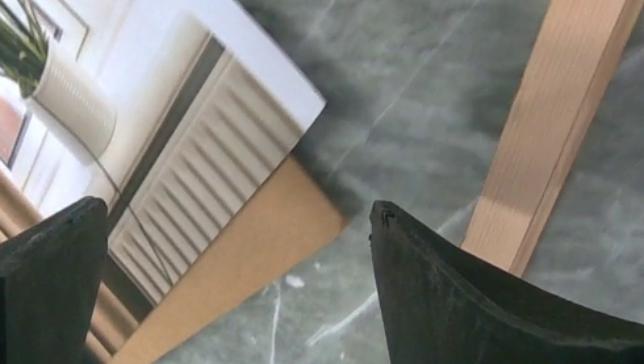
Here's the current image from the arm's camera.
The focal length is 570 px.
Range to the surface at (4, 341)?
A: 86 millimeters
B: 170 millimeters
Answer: A
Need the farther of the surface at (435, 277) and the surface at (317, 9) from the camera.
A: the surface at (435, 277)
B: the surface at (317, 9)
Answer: B
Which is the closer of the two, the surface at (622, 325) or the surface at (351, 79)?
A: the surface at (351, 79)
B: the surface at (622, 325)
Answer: B
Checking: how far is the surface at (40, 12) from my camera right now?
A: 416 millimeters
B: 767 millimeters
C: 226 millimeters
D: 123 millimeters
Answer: C
